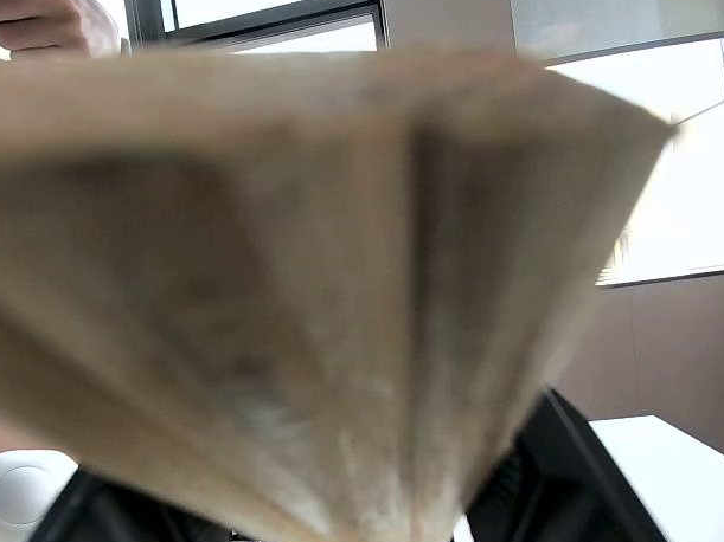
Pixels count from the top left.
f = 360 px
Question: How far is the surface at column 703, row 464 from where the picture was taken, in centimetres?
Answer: around 58 cm

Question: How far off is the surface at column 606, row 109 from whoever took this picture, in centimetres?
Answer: around 7 cm

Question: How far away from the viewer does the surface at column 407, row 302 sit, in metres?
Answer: around 0.05 m

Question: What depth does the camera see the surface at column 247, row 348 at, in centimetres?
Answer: around 5 cm

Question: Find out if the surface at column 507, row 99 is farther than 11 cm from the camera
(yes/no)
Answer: no

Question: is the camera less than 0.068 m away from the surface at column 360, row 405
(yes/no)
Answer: yes

